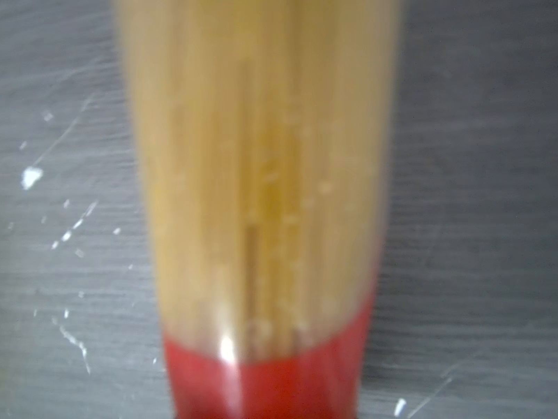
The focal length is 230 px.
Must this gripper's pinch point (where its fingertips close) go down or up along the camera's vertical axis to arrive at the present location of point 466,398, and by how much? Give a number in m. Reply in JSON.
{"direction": "down", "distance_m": 0.019}

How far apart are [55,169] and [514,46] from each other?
171mm

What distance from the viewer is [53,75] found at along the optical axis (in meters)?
0.088

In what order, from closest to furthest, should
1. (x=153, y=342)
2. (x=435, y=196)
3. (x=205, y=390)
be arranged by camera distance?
(x=205, y=390), (x=435, y=196), (x=153, y=342)

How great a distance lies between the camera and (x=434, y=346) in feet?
0.310

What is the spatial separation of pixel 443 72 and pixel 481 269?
2.54 inches

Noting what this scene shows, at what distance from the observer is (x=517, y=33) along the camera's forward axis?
0.075 meters

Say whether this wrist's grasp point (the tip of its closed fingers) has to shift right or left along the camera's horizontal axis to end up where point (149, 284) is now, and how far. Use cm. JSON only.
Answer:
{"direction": "left", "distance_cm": 5.1}

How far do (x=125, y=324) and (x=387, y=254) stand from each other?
0.119 m

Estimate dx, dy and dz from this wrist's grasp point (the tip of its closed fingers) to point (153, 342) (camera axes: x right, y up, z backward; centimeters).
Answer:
(-5.2, -0.7, -1.3)

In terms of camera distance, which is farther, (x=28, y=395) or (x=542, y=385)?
(x=28, y=395)

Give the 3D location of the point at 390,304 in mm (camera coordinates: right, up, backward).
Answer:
(43, -35, -93)

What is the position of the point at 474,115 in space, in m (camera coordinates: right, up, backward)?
(0.062, 0.028, -0.080)

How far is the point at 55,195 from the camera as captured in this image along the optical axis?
97mm

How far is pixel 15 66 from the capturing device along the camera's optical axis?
89mm

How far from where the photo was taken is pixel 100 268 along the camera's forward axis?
0.335 feet

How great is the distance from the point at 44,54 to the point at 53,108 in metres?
0.019

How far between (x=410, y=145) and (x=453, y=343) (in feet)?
0.237

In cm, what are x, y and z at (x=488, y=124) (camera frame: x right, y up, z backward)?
(6.7, 2.5, -8.0)

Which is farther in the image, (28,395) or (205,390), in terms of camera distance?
(28,395)

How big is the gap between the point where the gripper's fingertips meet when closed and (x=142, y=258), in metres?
0.062

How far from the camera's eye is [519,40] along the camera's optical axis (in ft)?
0.246

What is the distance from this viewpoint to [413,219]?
8.7 cm

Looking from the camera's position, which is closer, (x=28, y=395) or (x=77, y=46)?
(x=77, y=46)

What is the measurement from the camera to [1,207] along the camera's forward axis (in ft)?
0.332

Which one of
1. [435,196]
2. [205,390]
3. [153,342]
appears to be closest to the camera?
[205,390]

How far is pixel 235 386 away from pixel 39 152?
4.72 inches
